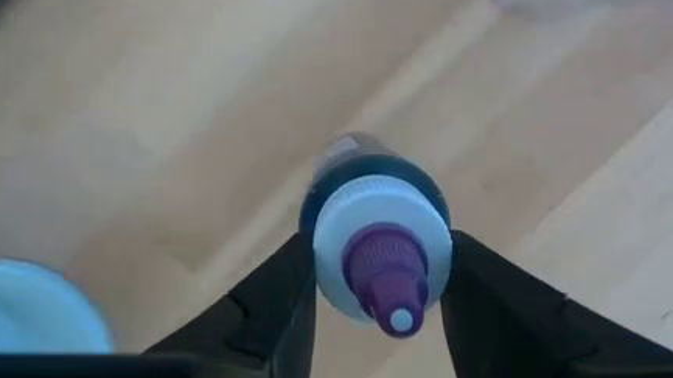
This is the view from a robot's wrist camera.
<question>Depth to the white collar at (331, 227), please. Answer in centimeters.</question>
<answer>roughly 9.6 centimeters</answer>
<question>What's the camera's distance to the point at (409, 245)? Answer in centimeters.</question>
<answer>roughly 9.3 centimeters</answer>
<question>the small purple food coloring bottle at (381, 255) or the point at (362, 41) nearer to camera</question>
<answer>the small purple food coloring bottle at (381, 255)</answer>
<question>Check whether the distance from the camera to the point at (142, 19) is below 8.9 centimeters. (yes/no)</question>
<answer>no</answer>
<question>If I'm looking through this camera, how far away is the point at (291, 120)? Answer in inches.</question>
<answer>roughly 9.0 inches</answer>
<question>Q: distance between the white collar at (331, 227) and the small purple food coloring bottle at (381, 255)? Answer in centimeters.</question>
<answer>roughly 1.1 centimeters</answer>
